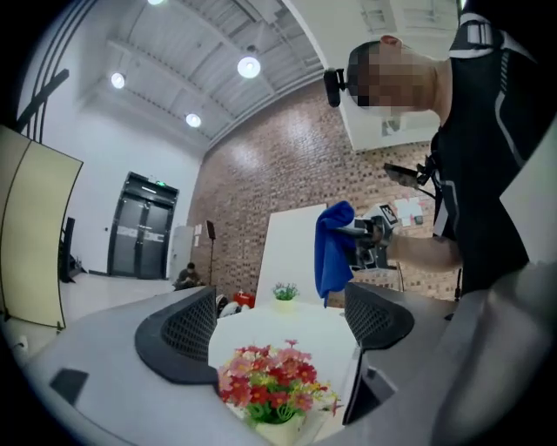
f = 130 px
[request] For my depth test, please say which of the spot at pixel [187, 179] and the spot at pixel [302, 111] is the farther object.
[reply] Probably the spot at pixel [187, 179].
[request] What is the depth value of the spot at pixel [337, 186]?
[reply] 5.3 feet, roughly.
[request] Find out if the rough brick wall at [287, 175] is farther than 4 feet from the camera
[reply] Yes
